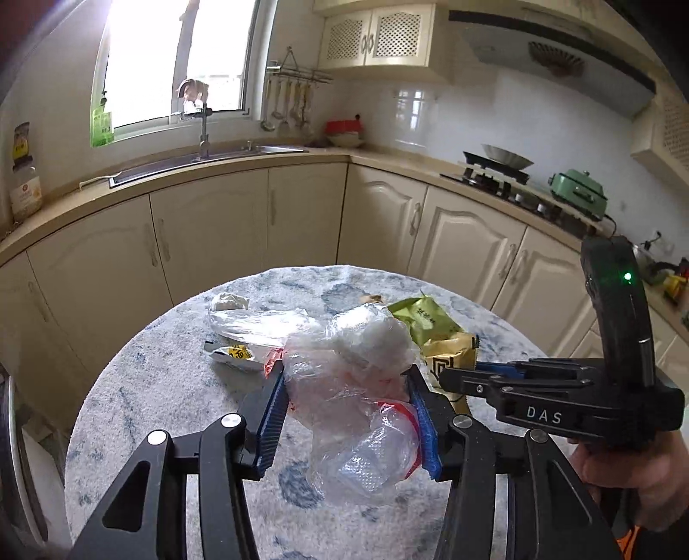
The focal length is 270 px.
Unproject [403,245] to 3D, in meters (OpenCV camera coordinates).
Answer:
(0.249, -0.263, 1.190)

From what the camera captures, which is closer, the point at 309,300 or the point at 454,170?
the point at 309,300

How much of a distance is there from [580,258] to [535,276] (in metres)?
0.216

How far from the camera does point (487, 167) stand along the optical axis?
0.914 m

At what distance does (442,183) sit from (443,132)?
0.725 metres

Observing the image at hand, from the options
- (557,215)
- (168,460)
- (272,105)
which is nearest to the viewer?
(168,460)

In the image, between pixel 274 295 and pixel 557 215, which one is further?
pixel 557 215

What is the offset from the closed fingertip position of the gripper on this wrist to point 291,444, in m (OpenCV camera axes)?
(-0.044, 0.075, 0.065)

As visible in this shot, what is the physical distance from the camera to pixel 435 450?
0.079 meters

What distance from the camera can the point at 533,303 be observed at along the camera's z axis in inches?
34.96

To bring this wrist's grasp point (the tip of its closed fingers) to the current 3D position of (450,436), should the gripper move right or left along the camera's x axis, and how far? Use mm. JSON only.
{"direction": "right", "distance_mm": 35}

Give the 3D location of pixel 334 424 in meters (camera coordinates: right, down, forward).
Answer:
(-0.006, 0.055, 0.119)

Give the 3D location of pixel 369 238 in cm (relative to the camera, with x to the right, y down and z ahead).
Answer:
(10.6, -32.2, 129.7)

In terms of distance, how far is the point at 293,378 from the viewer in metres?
0.117

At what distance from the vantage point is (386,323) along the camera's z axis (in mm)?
125

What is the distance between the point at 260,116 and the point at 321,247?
88.1 cm

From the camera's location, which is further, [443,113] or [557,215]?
[443,113]

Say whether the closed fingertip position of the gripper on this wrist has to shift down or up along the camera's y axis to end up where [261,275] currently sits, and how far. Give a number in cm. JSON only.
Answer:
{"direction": "up", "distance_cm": 7.7}

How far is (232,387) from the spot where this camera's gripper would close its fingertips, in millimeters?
149

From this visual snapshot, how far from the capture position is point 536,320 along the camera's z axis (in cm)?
90.0

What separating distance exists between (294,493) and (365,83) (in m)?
2.136

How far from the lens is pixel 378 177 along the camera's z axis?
112.2 cm

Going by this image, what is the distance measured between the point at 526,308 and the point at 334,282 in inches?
34.95

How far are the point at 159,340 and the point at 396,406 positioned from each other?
10.79 inches

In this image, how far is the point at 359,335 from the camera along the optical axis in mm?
124

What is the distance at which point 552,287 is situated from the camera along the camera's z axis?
2.658ft

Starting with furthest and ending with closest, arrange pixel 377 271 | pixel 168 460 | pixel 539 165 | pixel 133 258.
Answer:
pixel 539 165
pixel 133 258
pixel 377 271
pixel 168 460
